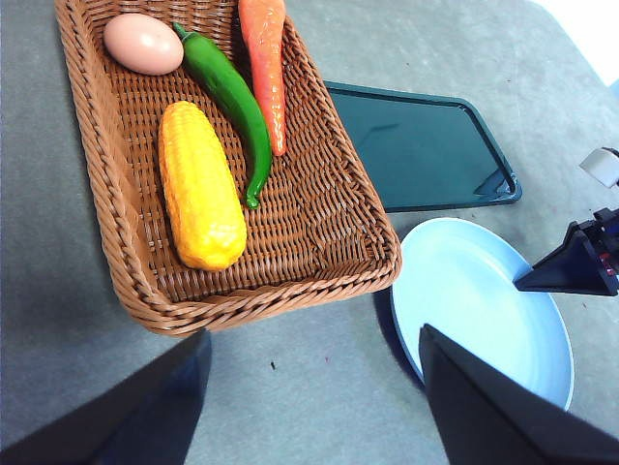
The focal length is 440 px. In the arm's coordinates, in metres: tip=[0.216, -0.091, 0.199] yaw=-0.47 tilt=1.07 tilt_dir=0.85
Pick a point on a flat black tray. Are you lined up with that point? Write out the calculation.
Flat black tray: pixel (416, 145)
Where the gripper would land if lowered straight down: (189, 464)
Offset right in the picture ≈ 0.202 m
Offset up in the picture ≈ 0.351 m
Picture right, in the arm's axes = (cos(yaw), sin(yaw)) = (cos(-0.47), sin(-0.47)) = (0.892, -0.453)
Picture up, in the arm's axes = (-sin(yaw), cos(yaw)) = (0.453, 0.892)
Move = offset right × picture right + offset up × picture up = 0.202 × (0.892, -0.453) + 0.351 × (0.453, 0.892) = (0.339, 0.222) m
New position = tip + move = (0.216, -0.091) + (0.339, 0.222) = (0.555, 0.131) m
Length of the move = √(0.339² + 0.222²) = 0.405 m
Lined up (within 0.02 m)? 0.405 ≥ 0.02, so no
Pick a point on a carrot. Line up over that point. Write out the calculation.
Carrot: pixel (266, 68)
Where the gripper would land if lowered straight down: (189, 464)
Offset right in the picture ≈ 0.000 m
Offset up in the picture ≈ 0.302 m
Picture right, in the arm's axes = (cos(yaw), sin(yaw)) = (cos(-0.47), sin(-0.47)) = (0.892, -0.453)
Picture up, in the arm's axes = (-sin(yaw), cos(yaw)) = (0.453, 0.892)
Move = offset right × picture right + offset up × picture up = 0.000 × (0.892, -0.453) + 0.302 × (0.453, 0.892) = (0.137, 0.269) m
New position = tip + move = (0.216, -0.091) + (0.137, 0.269) = (0.353, 0.178) m
Length of the move = √(0.137² + 0.269²) = 0.302 m
Lined up to begin with (within 0.02 m)? 0.302 ≥ 0.02, so no
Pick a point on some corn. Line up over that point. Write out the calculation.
Corn: pixel (201, 185)
Where the gripper would land if lowered straight down: (189, 464)
Offset right in the picture ≈ -0.032 m (measured parallel to the ground, though from here the point appears right of the landing spot)
Offset up in the picture ≈ 0.150 m
Picture right, in the arm's axes = (cos(yaw), sin(yaw)) = (cos(-0.47), sin(-0.47)) = (0.892, -0.453)
Picture up, in the arm's axes = (-sin(yaw), cos(yaw)) = (0.453, 0.892)
Move = offset right × picture right + offset up × picture up = -0.032 × (0.892, -0.453) + 0.150 × (0.453, 0.892) = (0.039, 0.148) m
New position = tip + move = (0.216, -0.091) + (0.039, 0.148) = (0.255, 0.057) m
Length of the move = √(0.039² + 0.148²) = 0.153 m
Lined up to begin with (within 0.02 m)? 0.153 ≥ 0.02, so no
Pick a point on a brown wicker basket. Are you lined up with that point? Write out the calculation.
Brown wicker basket: pixel (291, 301)
Where the gripper would land if lowered straight down: (189, 464)
Offset right in the picture ≈ 0.033 m
Offset up in the picture ≈ 0.078 m
Picture right, in the arm's axes = (cos(yaw), sin(yaw)) = (cos(-0.47), sin(-0.47)) = (0.892, -0.453)
Picture up, in the arm's axes = (-sin(yaw), cos(yaw)) = (0.453, 0.892)
Move = offset right × picture right + offset up × picture up = 0.033 × (0.892, -0.453) + 0.078 × (0.453, 0.892) = (0.065, 0.055) m
New position = tip + move = (0.216, -0.091) + (0.065, 0.055) = (0.281, -0.036) m
Length of the move = √(0.065² + 0.055²) = 0.085 m
Lined up (within 0.02 m)? 0.085 ≥ 0.02, so no
